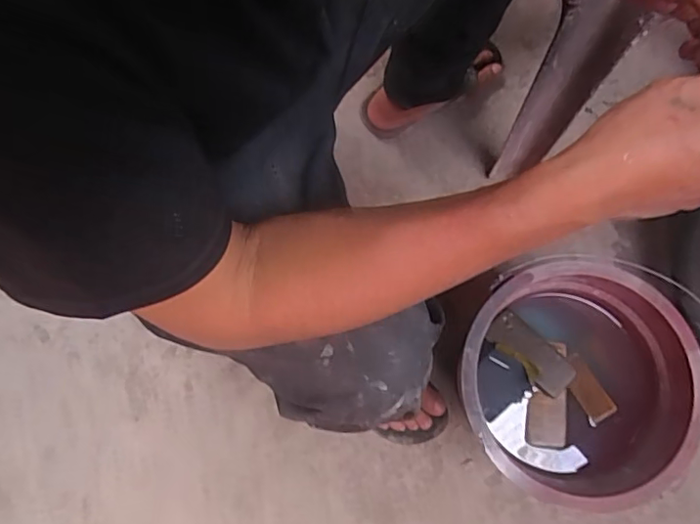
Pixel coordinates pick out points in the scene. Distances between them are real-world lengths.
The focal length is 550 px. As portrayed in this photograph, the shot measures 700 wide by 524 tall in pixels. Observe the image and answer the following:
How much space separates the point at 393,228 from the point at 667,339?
0.506 metres

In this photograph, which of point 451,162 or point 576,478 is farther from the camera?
point 451,162

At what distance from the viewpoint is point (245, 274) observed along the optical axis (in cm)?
31.6

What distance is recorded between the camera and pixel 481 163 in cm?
90.2

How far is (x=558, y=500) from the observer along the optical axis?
59.8cm

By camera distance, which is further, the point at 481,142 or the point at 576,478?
the point at 481,142

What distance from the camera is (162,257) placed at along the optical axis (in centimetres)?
27.1

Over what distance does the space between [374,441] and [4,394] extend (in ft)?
1.795

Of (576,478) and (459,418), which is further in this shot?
(459,418)

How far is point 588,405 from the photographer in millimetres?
690

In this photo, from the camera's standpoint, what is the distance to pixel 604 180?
292mm

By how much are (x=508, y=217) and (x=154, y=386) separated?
67.3 centimetres

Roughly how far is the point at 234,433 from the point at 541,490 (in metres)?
0.435

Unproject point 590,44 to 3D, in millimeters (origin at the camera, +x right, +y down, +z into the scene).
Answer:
(271, -246, 616)

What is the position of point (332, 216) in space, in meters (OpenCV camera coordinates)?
(-0.010, -0.028, 0.334)

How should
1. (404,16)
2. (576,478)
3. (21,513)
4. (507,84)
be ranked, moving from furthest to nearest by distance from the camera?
(507,84) > (21,513) > (576,478) > (404,16)

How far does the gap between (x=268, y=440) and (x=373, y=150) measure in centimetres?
48.9

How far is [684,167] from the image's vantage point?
0.289 m

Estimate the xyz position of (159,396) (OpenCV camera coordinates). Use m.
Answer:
(-0.282, 0.199, 0.809)

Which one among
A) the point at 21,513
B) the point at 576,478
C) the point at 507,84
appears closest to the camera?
the point at 576,478

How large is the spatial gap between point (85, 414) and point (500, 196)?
2.399ft

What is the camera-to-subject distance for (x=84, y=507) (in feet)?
2.545

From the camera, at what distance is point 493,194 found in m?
0.305
